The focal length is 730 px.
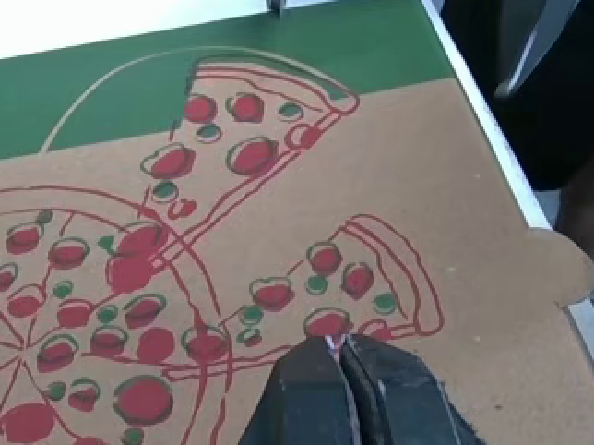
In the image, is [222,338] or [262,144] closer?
[222,338]

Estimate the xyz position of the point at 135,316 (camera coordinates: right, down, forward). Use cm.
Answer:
(-3.2, 1.8, 14.1)

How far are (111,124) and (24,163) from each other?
0.077 ft

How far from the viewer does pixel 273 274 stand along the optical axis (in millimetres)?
143

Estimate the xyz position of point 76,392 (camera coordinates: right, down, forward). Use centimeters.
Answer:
(-4.0, 3.1, 12.9)

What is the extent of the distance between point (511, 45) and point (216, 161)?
0.074 meters

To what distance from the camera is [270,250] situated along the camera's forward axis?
0.484 ft

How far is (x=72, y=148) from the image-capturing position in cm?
17.8

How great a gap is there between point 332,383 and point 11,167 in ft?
0.415

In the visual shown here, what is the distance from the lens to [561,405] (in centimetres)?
11.9

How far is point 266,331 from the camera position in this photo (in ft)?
0.438

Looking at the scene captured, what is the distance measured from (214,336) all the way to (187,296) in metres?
0.012

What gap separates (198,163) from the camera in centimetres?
17.1

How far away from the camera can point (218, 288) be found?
0.467 feet

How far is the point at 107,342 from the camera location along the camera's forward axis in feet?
0.451

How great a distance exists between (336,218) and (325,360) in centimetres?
7.4

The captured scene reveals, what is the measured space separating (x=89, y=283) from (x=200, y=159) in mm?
41

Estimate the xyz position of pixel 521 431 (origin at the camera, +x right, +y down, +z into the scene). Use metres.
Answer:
(0.035, 0.033, 0.113)

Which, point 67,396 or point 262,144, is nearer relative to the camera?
point 67,396

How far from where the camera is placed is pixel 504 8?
183mm
